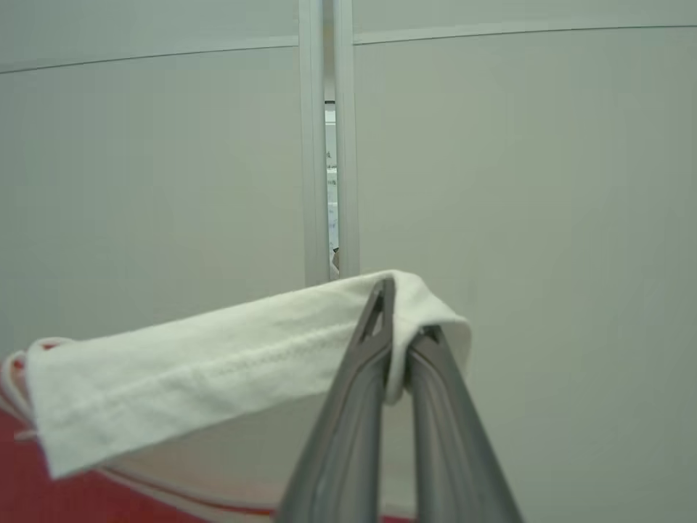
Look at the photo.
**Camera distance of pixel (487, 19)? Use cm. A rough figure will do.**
53 cm

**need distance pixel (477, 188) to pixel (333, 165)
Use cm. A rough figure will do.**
24 cm

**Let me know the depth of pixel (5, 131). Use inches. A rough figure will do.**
25 in

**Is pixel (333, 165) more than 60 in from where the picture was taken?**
nope

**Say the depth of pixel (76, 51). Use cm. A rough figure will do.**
63 cm

